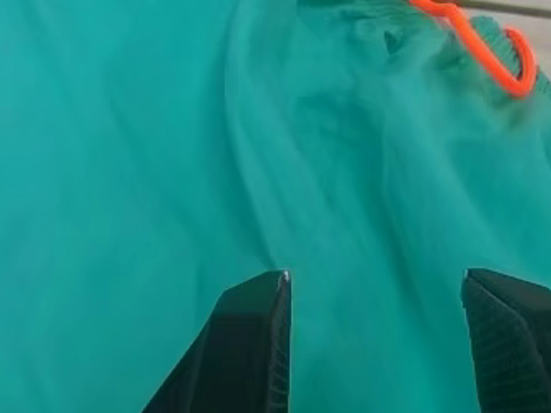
Measured from the camera, the point at 280,223 is 7.2 inches away.
Measured from the camera, the point at 112,67 is 8.6 inches away.
Measured from the camera, the point at 175,317 is 6.5 inches away.
Measured from the camera, the point at 105,159 is 7.6 inches away.
Measured from the camera, the point at 242,390 is 2.8 inches away.
Measured from the camera, the point at 252,125 is 8.0 inches away.
A string stretched from the point at 252,125 to the point at 242,390 would measure 5.5 inches.
The depth at the point at 485,233 is 7.3 inches.
